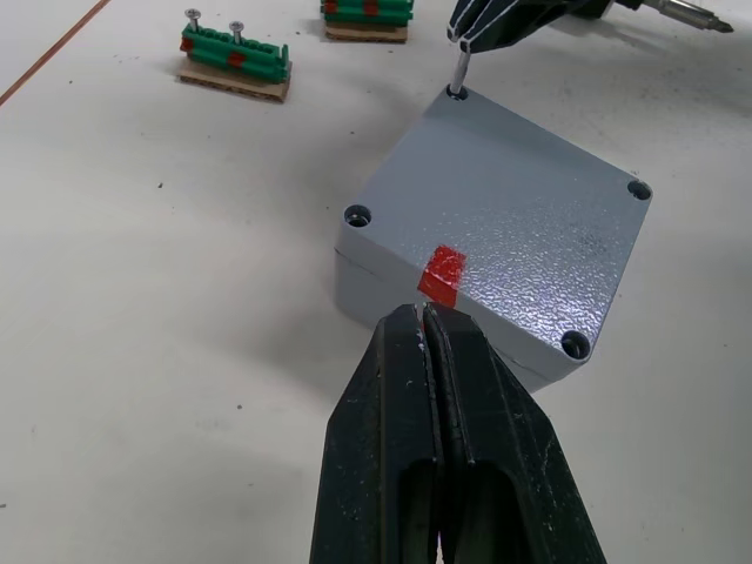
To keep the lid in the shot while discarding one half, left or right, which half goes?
left

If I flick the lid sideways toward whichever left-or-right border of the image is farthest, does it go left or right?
left

